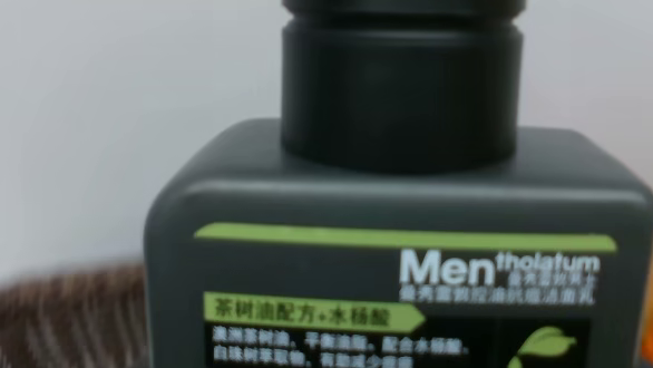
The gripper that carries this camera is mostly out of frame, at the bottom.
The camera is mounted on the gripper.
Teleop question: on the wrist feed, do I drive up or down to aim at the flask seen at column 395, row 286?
Up
